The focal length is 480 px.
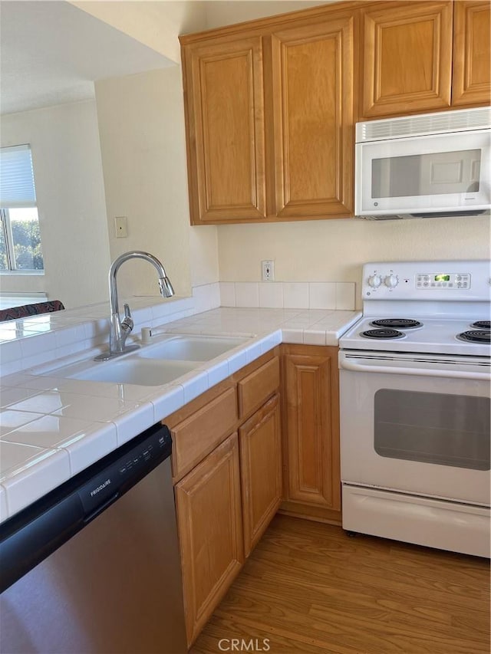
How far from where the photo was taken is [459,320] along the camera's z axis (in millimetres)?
2188

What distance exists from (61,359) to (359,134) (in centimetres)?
147

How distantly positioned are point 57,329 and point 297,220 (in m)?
1.18

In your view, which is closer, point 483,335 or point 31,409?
point 31,409

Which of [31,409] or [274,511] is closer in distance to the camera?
[31,409]

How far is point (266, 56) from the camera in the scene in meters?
2.16

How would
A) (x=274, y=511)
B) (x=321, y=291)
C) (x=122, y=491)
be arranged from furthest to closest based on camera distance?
(x=321, y=291) > (x=274, y=511) > (x=122, y=491)

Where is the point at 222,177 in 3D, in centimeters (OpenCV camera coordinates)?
(-11, -73, 233)

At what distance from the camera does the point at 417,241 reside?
7.55ft

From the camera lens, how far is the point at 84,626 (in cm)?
101

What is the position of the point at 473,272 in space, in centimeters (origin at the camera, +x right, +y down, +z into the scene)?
(102, -24, 215)

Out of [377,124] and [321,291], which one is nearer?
[377,124]

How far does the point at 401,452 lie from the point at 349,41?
1705 mm

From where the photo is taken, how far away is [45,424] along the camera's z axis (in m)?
1.08

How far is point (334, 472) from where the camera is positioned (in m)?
2.08

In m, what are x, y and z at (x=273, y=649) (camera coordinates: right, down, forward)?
(0.09, 1.03, 1.54)

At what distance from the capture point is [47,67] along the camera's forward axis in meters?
2.24

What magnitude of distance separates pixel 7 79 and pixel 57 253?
119 centimetres

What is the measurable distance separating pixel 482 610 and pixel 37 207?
3.41 m

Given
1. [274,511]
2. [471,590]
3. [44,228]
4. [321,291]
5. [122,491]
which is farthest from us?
[44,228]

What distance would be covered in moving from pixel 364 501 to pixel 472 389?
656mm

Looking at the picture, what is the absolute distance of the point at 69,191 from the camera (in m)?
3.24

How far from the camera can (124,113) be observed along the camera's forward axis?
2426mm
